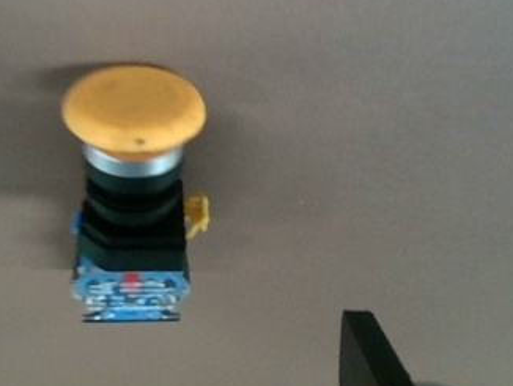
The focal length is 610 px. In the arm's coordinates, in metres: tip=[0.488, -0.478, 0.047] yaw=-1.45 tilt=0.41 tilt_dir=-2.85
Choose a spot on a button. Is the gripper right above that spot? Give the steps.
Button: pixel (134, 202)
Spot straight below the gripper: (159, 271)
Gap right in the picture ≈ -0.006 m
Gap up in the picture ≈ 0.026 m
Picture right, in the arm's axes = (cos(yaw), sin(yaw)) = (cos(-1.45), sin(-1.45)) = (0.121, -0.993)
Picture up, in the arm's axes = (-sin(yaw), cos(yaw)) = (0.993, 0.121)
Move = gap right × picture right + gap up × picture up = -0.006 × (0.121, -0.993) + 0.026 × (0.993, 0.121) = (0.025, 0.009) m
Target = tip + move = (0.488, -0.478) + (0.025, 0.009) = (0.513, -0.469) m
Length of the move = √(0.025² + 0.009²) = 0.027 m
Lined up (within 0.02 m)? 0.027 ≥ 0.02, so no
